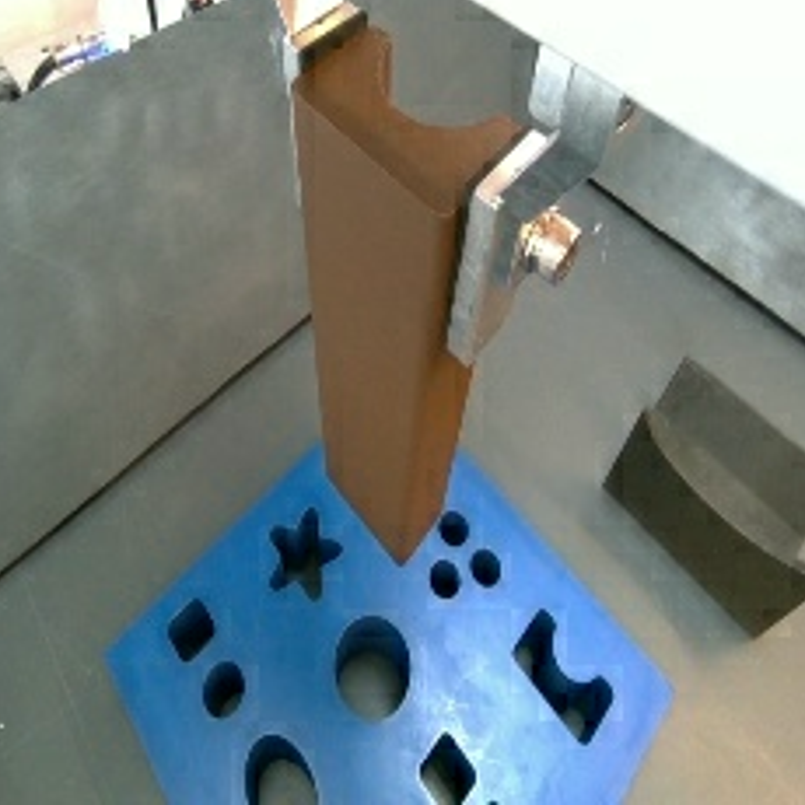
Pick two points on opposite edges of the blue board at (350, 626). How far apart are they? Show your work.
True span ~ 27.5 cm
Edges: (134, 626), (614, 626)
Span in the image = 614 - 134 = 480 px
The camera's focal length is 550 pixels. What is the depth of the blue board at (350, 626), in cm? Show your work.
Distance from the camera = focal length * true span / span in the image = 550 * 27.5 / 480 = 31.5 cm
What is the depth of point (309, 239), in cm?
15.5
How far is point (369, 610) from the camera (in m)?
0.317
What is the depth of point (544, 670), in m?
0.323
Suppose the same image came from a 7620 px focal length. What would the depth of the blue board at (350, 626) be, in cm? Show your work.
Distance from the camera = focal length * true span / span in the image = 7620 * 27.5 / 480 = 436.6 cm
